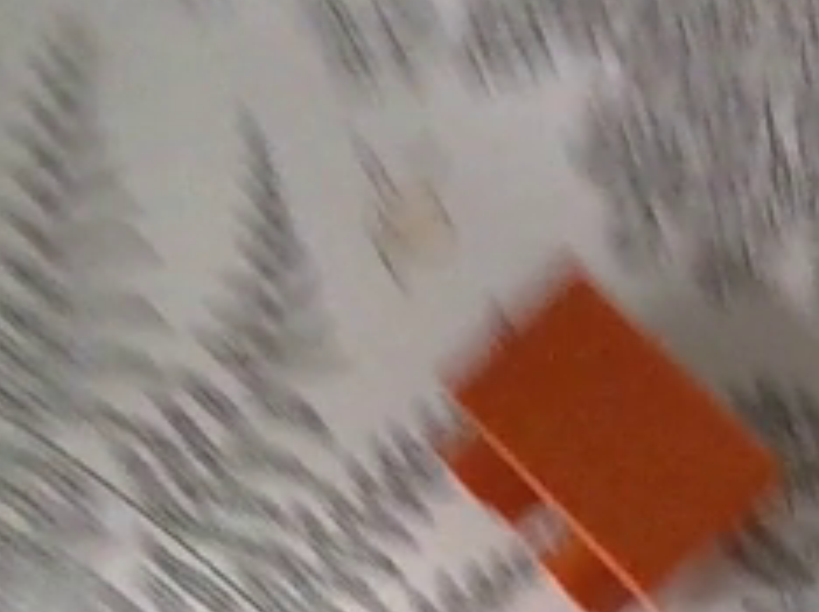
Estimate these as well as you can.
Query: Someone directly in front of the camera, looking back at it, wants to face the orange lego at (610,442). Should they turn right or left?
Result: left
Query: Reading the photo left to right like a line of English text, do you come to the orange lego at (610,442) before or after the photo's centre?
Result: after
